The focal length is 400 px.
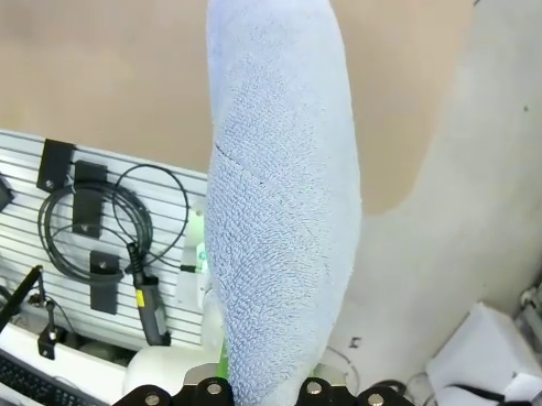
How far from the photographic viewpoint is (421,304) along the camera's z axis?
173.6 centimetres

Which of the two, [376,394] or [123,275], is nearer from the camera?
[376,394]

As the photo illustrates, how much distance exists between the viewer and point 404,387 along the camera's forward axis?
1959 millimetres

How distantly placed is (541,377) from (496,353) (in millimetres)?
244

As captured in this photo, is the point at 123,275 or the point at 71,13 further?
the point at 123,275

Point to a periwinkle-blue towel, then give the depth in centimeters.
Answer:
(285, 208), 12.5 centimeters

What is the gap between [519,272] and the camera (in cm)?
167.0

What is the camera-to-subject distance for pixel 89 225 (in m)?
0.712

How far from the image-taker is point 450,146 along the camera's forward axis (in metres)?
1.445

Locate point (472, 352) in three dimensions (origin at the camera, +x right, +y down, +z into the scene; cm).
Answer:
(94.4, 67.3, 160.6)

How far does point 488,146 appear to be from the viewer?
56.65 inches

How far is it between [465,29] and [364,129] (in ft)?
0.652

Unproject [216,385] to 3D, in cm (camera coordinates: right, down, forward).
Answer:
(-1.4, 5.0, 10.1)

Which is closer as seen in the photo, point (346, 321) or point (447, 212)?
point (447, 212)

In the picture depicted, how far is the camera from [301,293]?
0.379ft

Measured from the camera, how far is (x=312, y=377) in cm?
10.6

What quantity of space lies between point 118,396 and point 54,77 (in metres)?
0.735

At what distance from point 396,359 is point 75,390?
5.155 feet
